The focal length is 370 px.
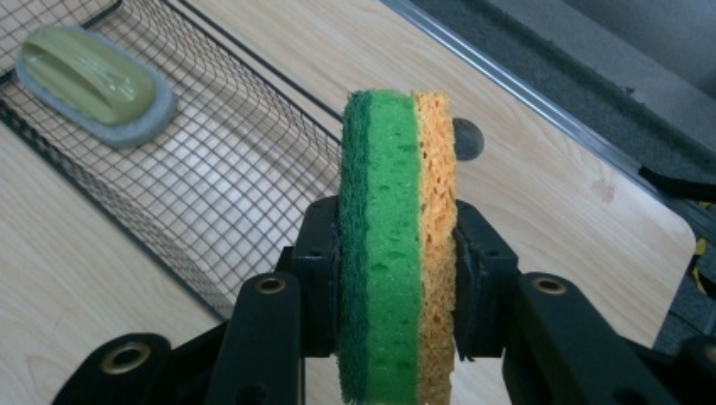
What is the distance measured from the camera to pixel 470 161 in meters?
0.36

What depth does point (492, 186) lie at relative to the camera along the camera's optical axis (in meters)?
0.36

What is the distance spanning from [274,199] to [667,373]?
30.1cm

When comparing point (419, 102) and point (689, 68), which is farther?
point (689, 68)

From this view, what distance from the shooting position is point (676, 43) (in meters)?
1.26

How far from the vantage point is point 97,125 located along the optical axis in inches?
12.42

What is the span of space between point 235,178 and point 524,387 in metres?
0.31

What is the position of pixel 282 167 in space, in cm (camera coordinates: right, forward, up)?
(-6.9, 34.3, 3.2)

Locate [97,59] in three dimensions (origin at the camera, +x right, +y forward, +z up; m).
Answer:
(-0.216, 0.303, 0.118)

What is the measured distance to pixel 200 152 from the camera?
0.34 meters

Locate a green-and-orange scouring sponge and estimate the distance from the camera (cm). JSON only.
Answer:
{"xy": [397, 245], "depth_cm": 7.7}

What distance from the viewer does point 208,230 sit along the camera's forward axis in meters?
0.32

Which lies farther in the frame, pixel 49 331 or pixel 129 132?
pixel 129 132

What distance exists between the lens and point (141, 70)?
32.5 cm

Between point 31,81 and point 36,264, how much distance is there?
159mm

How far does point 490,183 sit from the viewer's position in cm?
36.0

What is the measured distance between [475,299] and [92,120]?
1.188ft

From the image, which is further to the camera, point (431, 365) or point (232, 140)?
point (232, 140)
